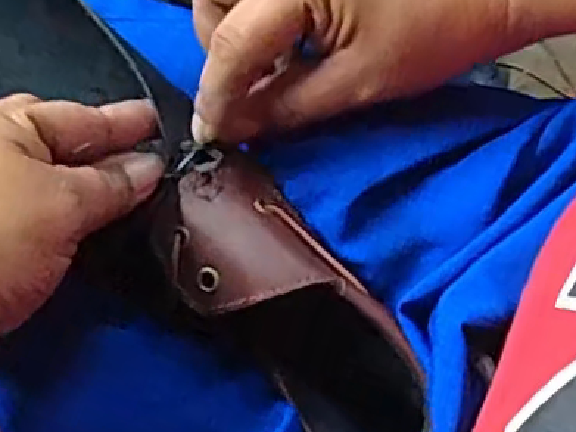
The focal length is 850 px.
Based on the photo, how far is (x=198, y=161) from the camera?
1.067 feet

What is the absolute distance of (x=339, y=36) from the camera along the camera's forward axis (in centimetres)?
29.6

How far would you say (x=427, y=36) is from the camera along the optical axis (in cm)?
29.7

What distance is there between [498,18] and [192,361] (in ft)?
0.57

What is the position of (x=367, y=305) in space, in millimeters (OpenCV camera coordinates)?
(30, 33, 316)

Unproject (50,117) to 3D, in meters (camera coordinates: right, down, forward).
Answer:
(-0.081, -0.034, 0.287)

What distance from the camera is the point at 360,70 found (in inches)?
11.88

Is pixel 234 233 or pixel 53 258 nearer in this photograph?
pixel 53 258

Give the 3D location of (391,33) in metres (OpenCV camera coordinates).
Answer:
(0.036, -0.064, 0.295)

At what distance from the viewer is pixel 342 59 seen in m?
0.30

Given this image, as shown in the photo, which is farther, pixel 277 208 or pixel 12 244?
pixel 277 208

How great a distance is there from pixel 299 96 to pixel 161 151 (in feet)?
0.19

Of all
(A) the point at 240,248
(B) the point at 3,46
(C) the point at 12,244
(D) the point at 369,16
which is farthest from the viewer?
(B) the point at 3,46

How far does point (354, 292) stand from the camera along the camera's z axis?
31.7cm

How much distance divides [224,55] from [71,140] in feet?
0.20

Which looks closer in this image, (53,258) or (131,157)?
(53,258)

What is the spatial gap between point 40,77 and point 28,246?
0.13 meters

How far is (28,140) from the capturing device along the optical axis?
275 millimetres

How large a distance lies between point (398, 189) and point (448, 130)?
1.21 inches

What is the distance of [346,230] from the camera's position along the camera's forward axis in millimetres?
333

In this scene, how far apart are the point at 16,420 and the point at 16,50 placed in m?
0.15

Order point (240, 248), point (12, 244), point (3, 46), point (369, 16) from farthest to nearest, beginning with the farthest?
point (3, 46) → point (240, 248) → point (369, 16) → point (12, 244)

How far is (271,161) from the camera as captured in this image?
0.34 metres
